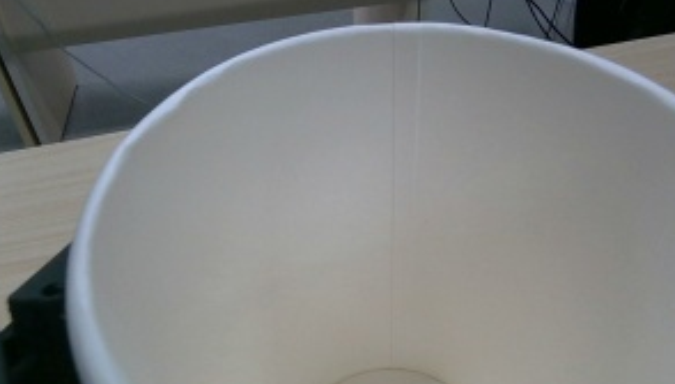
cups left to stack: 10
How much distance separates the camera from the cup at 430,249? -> About 149 mm from the camera.
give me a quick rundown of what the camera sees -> A white-lined paper cup fills most of the view, seen from above the rim, and its inside looks empty. A black part sits against its left side, with a light wood surface behind it. Further back there's a grey floor and some dark cables.
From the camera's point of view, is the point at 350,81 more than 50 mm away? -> yes
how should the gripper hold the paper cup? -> Use a light grip so the thin wall doesn't buckle.
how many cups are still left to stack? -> There are 10 cups left to stack.
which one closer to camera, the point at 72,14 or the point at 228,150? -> I'd say the point at 228,150.
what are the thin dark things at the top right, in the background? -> Black cables
